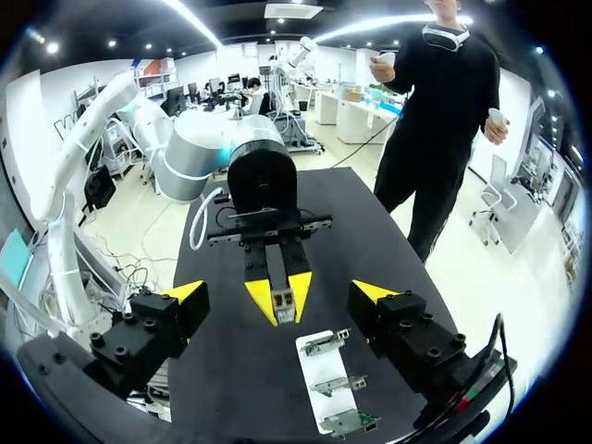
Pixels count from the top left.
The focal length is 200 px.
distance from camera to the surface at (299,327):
36.0 centimetres
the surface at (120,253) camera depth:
139.8 centimetres
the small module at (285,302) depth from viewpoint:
11.9 centimetres
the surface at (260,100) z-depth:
227.1 centimetres
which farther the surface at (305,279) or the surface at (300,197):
the surface at (300,197)
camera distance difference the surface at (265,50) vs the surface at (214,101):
237.6 centimetres
